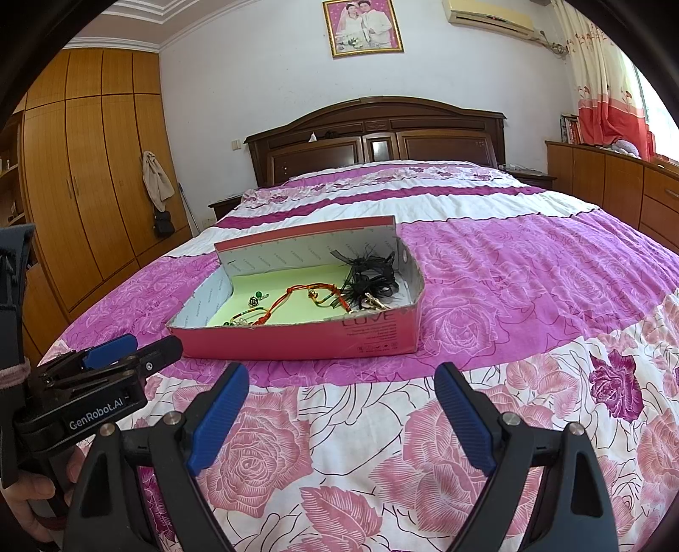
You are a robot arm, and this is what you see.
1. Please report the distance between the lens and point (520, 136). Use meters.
Approx. 1.442 m
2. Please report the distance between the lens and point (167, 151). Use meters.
Approx. 1.782 m
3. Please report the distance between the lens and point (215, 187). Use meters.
Approx. 2.022 m
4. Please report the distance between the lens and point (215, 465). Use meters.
Approx. 0.152 m
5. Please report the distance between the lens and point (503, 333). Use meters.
Approx. 0.213 m
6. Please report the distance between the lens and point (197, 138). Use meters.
Approx. 1.773 m
